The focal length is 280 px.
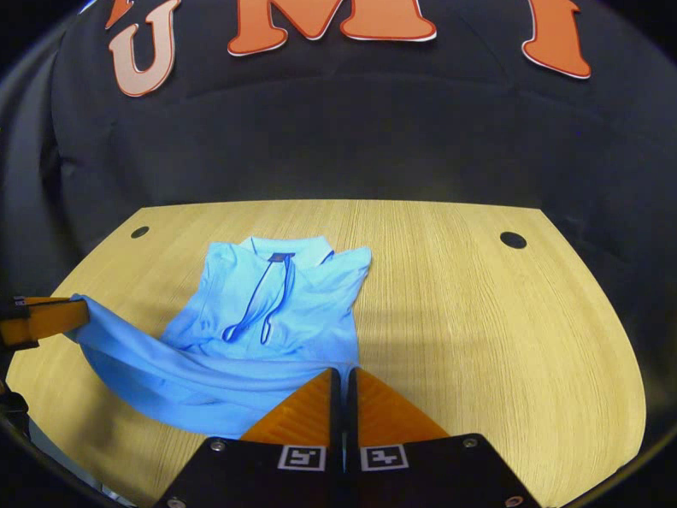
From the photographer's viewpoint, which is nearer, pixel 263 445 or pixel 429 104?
pixel 263 445

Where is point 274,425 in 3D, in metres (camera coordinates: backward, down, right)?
(-0.085, 0.075, -0.025)

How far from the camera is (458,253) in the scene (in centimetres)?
39.1

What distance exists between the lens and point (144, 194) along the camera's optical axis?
600 millimetres

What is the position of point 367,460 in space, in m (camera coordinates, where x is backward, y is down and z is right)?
(-0.061, 0.072, 0.009)

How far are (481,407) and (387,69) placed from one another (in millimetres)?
517

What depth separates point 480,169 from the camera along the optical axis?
45.7 centimetres

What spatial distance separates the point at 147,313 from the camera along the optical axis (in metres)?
0.324

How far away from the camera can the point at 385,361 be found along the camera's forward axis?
0.840 ft

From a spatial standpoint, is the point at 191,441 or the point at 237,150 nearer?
the point at 191,441

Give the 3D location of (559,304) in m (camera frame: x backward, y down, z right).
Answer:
(-0.275, 0.077, 0.298)

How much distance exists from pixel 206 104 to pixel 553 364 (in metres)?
0.712

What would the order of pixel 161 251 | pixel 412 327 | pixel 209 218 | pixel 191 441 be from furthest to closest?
pixel 209 218
pixel 161 251
pixel 412 327
pixel 191 441

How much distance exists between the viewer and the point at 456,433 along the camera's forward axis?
17.7cm

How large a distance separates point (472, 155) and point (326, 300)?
395 millimetres

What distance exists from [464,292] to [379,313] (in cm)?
11.7

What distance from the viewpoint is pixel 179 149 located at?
19.97 inches

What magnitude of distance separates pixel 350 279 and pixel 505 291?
20.9cm

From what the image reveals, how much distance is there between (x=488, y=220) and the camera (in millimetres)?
468

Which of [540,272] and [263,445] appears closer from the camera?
[263,445]

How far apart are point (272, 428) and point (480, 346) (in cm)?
24.9

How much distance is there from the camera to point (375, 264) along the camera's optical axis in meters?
0.387

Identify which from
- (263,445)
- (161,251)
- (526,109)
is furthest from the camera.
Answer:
(161,251)
